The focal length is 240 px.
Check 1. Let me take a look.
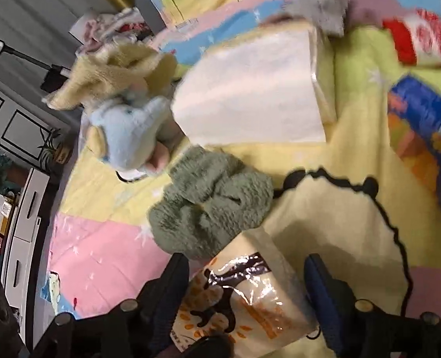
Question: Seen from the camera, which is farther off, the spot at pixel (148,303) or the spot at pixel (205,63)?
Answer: spot at pixel (205,63)

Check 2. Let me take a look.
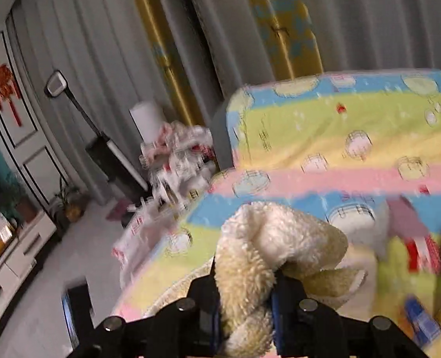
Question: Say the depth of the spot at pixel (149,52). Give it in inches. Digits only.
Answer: 45.5

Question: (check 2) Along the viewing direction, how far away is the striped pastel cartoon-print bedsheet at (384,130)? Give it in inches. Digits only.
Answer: 20.0

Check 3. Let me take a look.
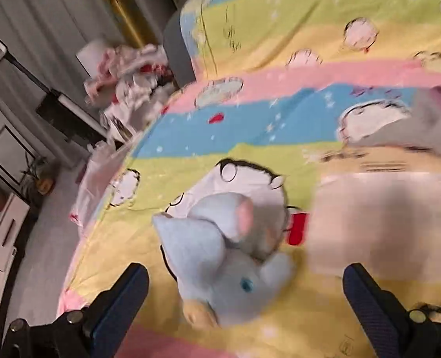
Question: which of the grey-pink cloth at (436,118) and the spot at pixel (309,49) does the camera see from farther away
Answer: spot at pixel (309,49)

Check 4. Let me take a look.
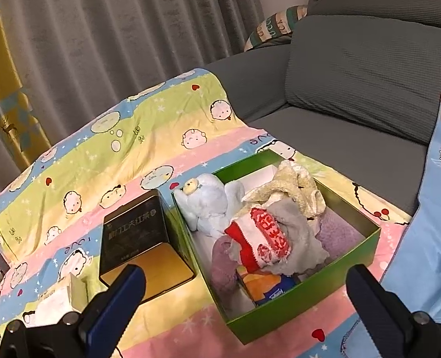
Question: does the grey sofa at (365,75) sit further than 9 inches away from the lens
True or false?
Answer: True.

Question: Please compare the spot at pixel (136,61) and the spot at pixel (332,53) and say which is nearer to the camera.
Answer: spot at pixel (332,53)

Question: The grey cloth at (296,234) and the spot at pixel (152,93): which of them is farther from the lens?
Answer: spot at pixel (152,93)

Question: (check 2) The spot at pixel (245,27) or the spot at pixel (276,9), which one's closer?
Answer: spot at pixel (276,9)

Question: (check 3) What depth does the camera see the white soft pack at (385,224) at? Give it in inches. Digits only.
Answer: 5.0

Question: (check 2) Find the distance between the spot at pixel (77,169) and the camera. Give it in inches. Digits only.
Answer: 75.8

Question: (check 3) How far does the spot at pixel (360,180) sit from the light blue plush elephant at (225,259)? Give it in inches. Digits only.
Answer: 4.3

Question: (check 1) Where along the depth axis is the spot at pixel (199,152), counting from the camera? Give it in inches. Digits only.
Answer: 6.9

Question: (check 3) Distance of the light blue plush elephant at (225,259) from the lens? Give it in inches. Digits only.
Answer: 5.8

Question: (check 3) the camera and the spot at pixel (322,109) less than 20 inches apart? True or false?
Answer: True.

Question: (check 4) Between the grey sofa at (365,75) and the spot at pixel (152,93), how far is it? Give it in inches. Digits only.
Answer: 25.3

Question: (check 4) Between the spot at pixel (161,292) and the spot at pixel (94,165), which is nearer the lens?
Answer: spot at pixel (161,292)

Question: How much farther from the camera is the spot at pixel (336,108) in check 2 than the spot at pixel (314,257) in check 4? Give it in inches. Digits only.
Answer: 12.9

